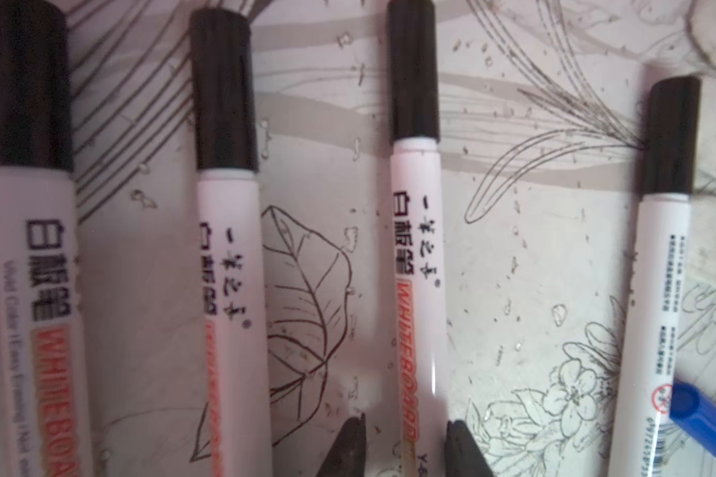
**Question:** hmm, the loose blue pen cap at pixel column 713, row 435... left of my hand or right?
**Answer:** Right

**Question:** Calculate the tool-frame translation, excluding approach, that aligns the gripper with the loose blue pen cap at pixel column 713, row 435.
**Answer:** Right 4.0 inches / down 0.8 inches

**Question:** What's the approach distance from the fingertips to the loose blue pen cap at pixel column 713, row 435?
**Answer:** Roughly 0.6 inches

